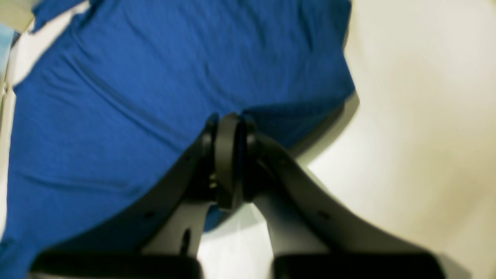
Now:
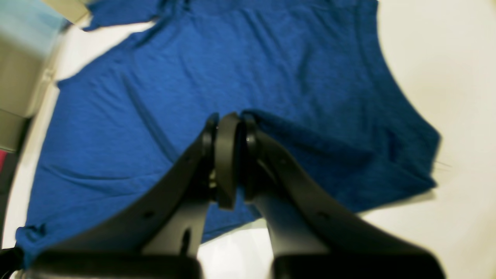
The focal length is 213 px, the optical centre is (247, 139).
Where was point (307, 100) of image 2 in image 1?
[249, 13]
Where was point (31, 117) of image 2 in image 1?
out of view
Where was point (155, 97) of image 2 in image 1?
[111, 65]
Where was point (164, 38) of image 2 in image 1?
[107, 9]
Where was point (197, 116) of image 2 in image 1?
[153, 65]
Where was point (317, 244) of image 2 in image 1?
on the gripper
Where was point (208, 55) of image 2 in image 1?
[153, 8]
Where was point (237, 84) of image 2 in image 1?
[185, 23]
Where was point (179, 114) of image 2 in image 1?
[136, 70]
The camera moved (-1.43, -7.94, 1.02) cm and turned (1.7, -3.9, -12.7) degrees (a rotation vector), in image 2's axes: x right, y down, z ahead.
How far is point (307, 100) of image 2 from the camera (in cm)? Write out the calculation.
In image 1: (249, 13)
Lens distortion: small
With the camera's turn undone = (249, 13) rotated by (-1.7, 3.9, 12.7) degrees = (290, 26)
Shift in y = 26 − 100 = -74 px
Pixels from centre = 26 − 139 = -113 px
Depth = (focal length × move down − pixels from centre × move ahead) ÷ shift = (213 × (-7.94) − (-113) × 1.02) ÷ (-74) = (-1691.22 − (-115.26)) ÷ (-74) = -1575.96 ÷ (-74) = 21.3 cm
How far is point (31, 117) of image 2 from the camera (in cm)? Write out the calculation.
In image 1: out of view, so can't triangulate
Depth ≈ 55.5 cm
